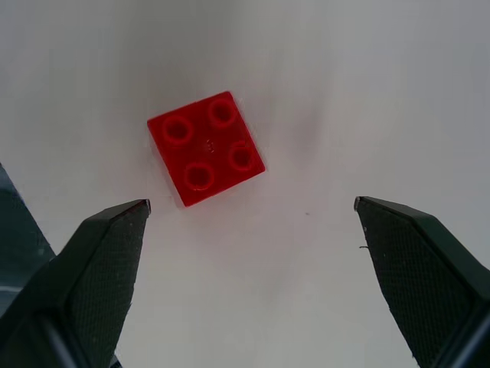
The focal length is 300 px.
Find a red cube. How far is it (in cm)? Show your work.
Pixel: (205, 148)
Endpoints: (187, 105), (226, 189)
Span in pixels = √((226 − 187)² + (189 − 105)²) = 93 px
Real span ≈ 3.5 cm
Distance = focal length × real span / span in pixels = 300 × 3.5 / 93 = 11.3 cm
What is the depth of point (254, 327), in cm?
13.9
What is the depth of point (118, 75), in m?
0.133
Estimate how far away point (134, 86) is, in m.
0.134
